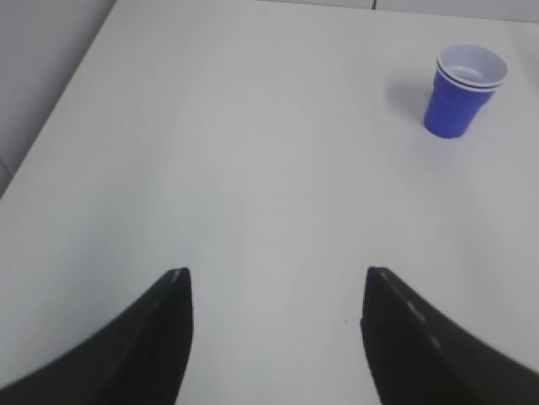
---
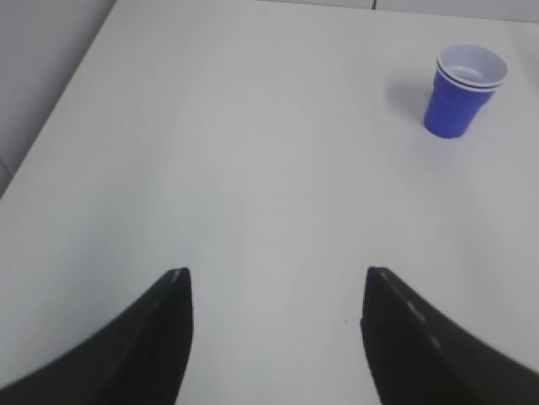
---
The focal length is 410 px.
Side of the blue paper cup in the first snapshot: right.
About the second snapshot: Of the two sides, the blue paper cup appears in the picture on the right.
